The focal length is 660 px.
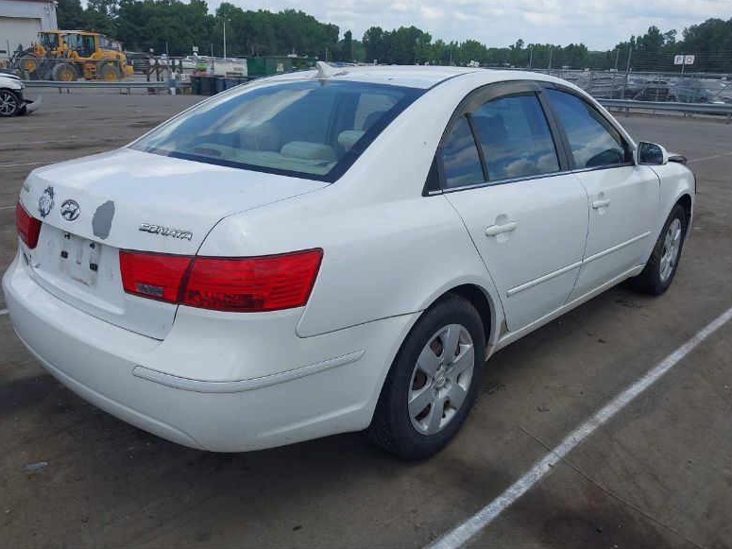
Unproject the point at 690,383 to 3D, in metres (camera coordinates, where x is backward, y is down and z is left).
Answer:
(-3.88, 0.63, -1.89)

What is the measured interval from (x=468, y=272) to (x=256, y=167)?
1.02 meters

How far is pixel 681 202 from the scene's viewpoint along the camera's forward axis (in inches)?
206

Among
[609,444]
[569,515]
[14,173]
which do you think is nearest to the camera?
[569,515]

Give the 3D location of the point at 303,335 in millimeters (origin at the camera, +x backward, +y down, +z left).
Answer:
(-2317, 215, 218)

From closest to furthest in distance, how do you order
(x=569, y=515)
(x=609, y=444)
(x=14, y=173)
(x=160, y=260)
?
(x=160, y=260), (x=569, y=515), (x=609, y=444), (x=14, y=173)

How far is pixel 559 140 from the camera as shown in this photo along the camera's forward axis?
3772 mm

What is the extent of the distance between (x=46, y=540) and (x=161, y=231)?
1255 millimetres

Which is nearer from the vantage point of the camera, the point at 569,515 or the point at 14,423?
the point at 569,515

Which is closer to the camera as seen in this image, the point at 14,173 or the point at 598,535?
the point at 598,535

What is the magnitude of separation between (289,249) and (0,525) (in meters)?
1.57

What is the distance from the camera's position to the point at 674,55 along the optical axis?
29701 millimetres

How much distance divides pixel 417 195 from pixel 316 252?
65 centimetres

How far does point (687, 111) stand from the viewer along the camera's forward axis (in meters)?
24.8

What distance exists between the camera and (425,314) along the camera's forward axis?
2755mm

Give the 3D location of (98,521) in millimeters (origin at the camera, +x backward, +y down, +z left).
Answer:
(-2585, 961, 1043)

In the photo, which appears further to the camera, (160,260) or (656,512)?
(656,512)

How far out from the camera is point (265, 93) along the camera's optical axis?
11.8 ft

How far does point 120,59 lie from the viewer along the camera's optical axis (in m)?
37.8

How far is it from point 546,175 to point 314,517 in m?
2.12

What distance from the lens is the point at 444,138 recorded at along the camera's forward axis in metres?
2.97

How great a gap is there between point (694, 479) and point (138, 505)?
240 cm

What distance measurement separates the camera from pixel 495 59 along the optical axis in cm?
3831
